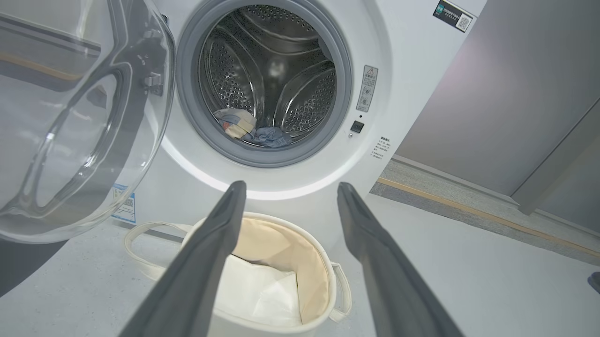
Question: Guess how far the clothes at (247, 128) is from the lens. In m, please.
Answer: 0.553 m.

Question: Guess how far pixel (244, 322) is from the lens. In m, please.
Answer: 0.329 m.

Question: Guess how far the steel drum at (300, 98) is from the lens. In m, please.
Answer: 0.747 m.

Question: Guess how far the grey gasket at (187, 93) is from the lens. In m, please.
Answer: 0.440 m.

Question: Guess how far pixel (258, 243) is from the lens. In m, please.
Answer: 0.566 m.

